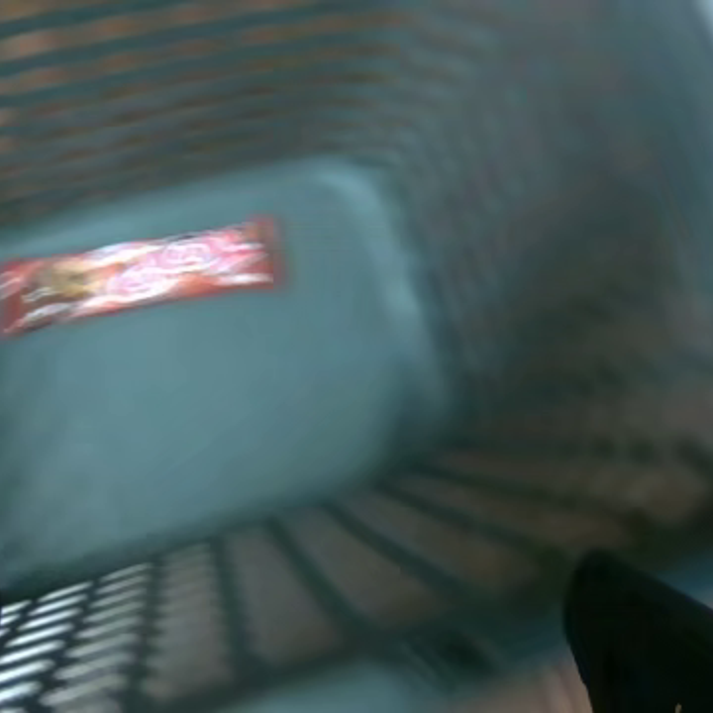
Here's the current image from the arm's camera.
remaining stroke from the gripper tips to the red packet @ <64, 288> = 31.7 centimeters.
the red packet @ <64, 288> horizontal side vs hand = Left.
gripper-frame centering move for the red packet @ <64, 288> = 13.6 centimeters to the left and 6.9 centimeters down.
